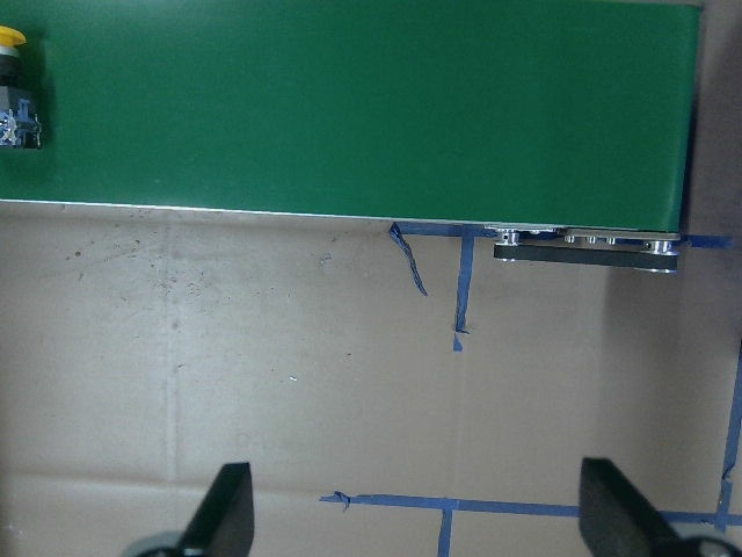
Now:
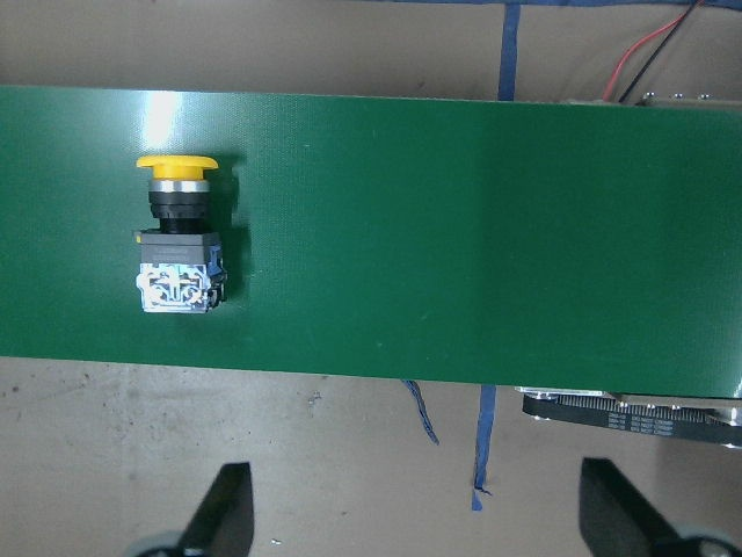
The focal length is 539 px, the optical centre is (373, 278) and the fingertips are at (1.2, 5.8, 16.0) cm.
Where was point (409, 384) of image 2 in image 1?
[403, 244]
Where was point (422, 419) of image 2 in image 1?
[413, 274]
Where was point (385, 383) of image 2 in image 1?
[383, 244]
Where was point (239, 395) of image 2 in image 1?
[263, 256]
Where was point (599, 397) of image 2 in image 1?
[552, 235]
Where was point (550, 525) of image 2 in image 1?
[517, 361]
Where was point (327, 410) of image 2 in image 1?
[336, 268]
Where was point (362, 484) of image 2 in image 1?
[364, 330]
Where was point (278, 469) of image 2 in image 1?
[296, 318]
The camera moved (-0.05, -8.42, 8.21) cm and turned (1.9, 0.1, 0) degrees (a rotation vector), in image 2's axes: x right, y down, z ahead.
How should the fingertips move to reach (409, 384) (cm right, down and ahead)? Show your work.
In image 1: (403, 244)
Lens distortion: small
Corrected for the turn = (403, 244) rotated by (-1.9, -0.1, 0) degrees = (402, 262)
Shift in y = 262 - 384 = -122 px
Pixels from centre = 262 - 278 = -16 px
Depth = (focal length * move down - pixels from centre * move ahead) / shift = (539 * (-8.42) - (-16) * 8.21) / (-122) = (-4538.38 - (-131.36)) / (-122) = -4407.02 / (-122) = 36.1 cm
Right of the camera = (x - centre x) * depth / focal length = (409 - 373) * 36.1 / 539 = 2.4 cm
Down from the camera = (y - centre y) * depth / focal length = (384 - 278) * 36.1 / 539 = 7.1 cm
Offset = (right, down, depth) - fingertips = (2.4, 7.1, 36.1) - (1.2, 5.8, 16.0) = (1.2, 1.3, 20.1) cm
Between the fingers? no
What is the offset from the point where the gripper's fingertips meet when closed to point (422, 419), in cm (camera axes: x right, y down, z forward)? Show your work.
In image 1: (413, 274)
Lens distortion: small
Corrected for the turn = (413, 274) rotated by (-1.9, -0.1, 0) degrees = (412, 292)
Shift in y = 292 - 419 = -127 px
Pixels from centre = 292 - 278 = 14 px
Depth = (focal length * move down - pixels from centre * move ahead) / shift = (539 * (-8.42) - 14 * 8.21) / (-127) = (-4538.38 - 114.94) / (-127) = -4653.32 / (-127) = 36.6 cm
Right of the camera = (x - centre x) * depth / focal length = (422 - 373) * 36.6 / 539 = 3.3 cm
Down from the camera = (y - centre y) * depth / focal length = (419 - 278) * 36.6 / 539 = 9.6 cm
Offset = (right, down, depth) - fingertips = (3.3, 9.6, 36.6) - (1.2, 5.8, 16.0) = (2.1, 3.8, 20.6) cm
Between the fingers? no
